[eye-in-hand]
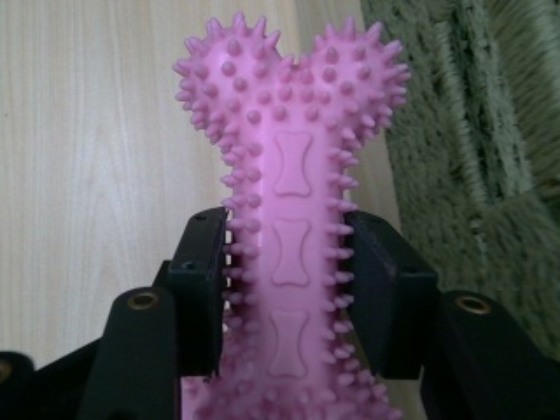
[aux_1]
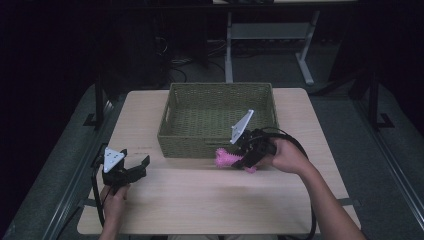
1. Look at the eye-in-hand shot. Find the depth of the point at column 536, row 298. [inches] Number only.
4.9
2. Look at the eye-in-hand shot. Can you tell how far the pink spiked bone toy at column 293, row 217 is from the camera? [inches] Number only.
3.0
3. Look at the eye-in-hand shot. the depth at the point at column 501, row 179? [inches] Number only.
5.3
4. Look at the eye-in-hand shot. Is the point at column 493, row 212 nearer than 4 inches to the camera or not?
No.
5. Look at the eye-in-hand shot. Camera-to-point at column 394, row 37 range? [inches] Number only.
8.0
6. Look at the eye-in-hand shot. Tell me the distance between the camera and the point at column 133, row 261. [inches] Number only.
8.3
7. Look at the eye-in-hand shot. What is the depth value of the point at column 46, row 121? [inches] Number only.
8.8
